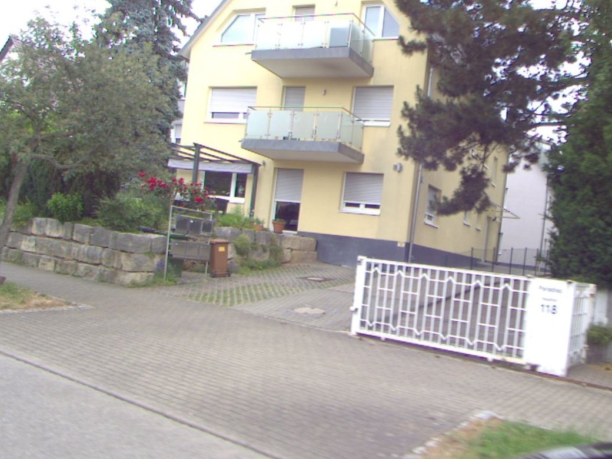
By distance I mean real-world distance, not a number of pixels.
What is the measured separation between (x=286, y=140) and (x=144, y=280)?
909cm

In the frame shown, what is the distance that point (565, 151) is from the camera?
28.3 ft

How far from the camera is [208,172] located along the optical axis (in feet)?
70.8

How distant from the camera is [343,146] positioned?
17695mm

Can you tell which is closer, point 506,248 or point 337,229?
point 337,229

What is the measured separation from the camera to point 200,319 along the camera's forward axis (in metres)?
10.1

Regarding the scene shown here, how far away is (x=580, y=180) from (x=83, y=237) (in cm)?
1132

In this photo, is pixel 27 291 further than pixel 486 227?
No

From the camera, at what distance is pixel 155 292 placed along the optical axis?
13.0 meters

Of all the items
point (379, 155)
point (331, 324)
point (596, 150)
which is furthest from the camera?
point (379, 155)

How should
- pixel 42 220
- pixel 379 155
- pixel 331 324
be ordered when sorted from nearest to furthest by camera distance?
pixel 331 324
pixel 42 220
pixel 379 155

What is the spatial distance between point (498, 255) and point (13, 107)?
75.9 feet

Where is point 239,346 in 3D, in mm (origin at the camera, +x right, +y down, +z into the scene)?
(-896, 1561, 8144)

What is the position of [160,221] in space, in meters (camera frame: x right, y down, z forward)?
(-3.90, -0.19, 16.75)

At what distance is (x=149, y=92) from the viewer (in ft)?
39.3

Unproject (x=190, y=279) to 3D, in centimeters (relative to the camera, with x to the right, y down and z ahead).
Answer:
(-276, 120, 1471)

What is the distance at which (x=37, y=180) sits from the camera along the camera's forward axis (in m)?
16.3

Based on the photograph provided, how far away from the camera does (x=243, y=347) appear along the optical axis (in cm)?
815

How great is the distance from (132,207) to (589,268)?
39.6 feet

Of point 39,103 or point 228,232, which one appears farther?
point 228,232

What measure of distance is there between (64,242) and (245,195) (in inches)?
436

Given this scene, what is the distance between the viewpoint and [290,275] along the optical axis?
1641 cm

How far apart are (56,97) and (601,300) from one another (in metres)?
10.5
